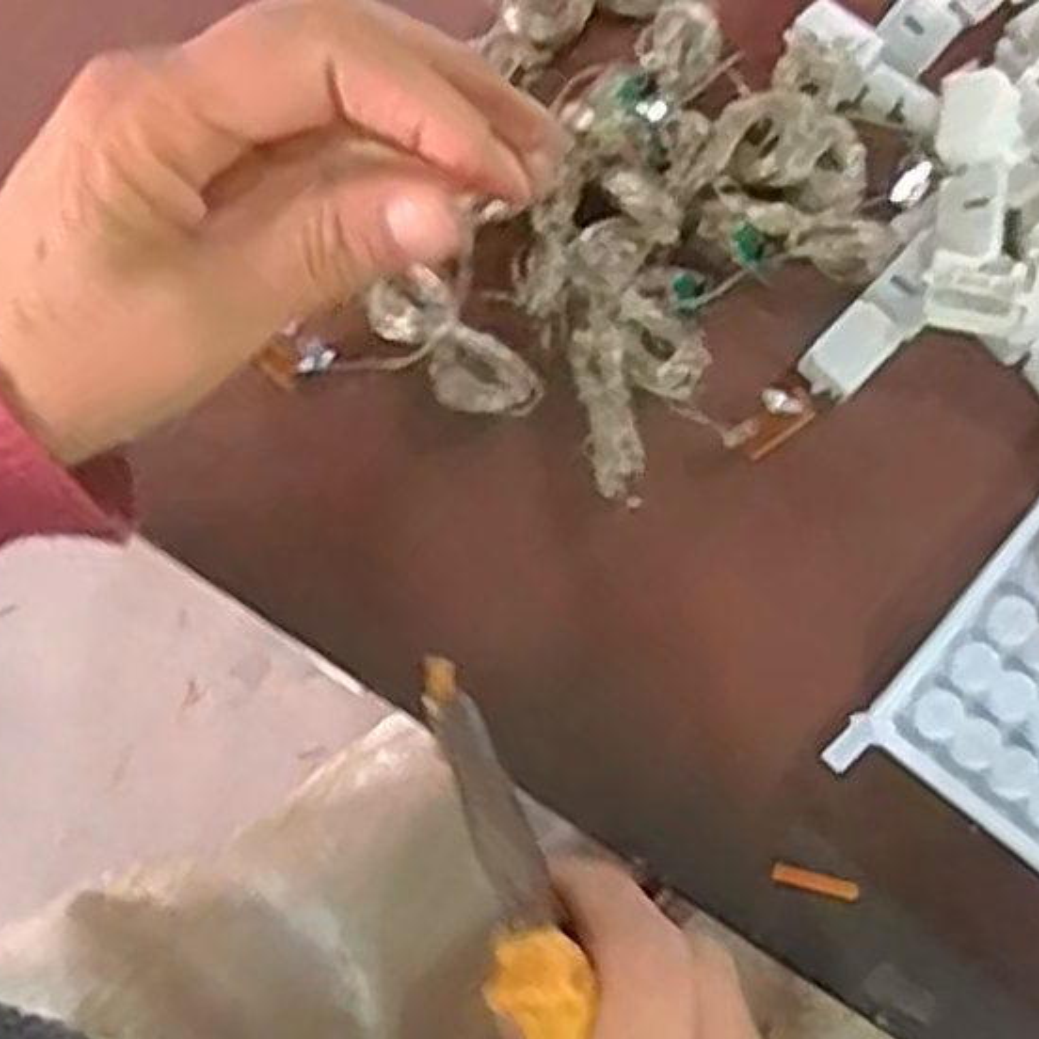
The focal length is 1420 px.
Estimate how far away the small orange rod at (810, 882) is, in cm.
36.6
